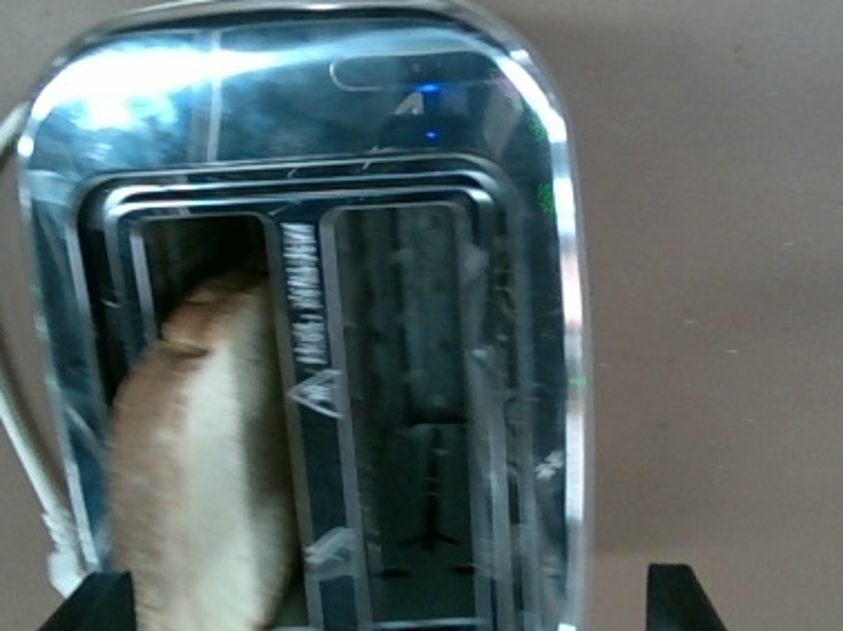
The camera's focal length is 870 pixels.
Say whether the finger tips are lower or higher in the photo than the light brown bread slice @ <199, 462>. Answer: lower
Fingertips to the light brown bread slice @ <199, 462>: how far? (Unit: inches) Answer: approx 3.0 inches
